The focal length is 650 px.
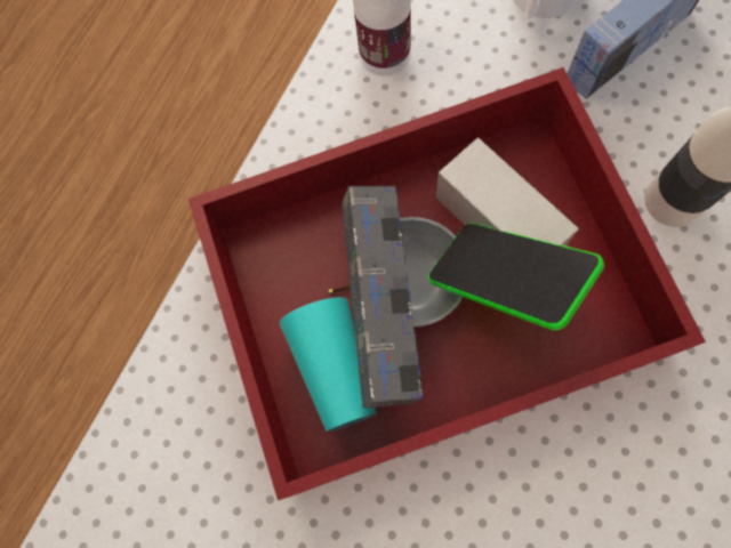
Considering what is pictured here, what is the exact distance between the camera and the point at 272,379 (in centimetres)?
65.7

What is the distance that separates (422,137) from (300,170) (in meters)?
0.13

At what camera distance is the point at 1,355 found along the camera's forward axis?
1467 mm

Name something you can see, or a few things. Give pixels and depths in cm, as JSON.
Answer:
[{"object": "phone", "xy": [517, 274], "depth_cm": 57.5}, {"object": "box", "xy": [380, 298], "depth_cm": 58.4}, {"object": "block", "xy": [498, 198], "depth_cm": 62.7}, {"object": "cup", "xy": [328, 360], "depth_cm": 59.3}]

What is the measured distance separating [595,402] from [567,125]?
0.925ft

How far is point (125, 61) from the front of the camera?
65.49 inches

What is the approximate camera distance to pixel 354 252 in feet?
1.97

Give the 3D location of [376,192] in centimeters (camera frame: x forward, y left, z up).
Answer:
(61.8, -1.0, 7.8)

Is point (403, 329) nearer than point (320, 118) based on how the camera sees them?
Yes

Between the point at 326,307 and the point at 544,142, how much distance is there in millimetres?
311

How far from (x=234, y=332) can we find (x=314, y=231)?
6.16 inches

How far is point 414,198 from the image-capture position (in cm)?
70.2

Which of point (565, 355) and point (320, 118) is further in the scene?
point (320, 118)

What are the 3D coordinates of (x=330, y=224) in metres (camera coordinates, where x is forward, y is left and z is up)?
(0.700, 0.038, 0.054)

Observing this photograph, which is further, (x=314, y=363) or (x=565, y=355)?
(x=565, y=355)

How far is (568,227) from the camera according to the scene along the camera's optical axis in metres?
0.61

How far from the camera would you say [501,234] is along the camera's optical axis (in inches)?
24.21

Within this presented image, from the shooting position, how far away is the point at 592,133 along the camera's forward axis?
0.63 metres
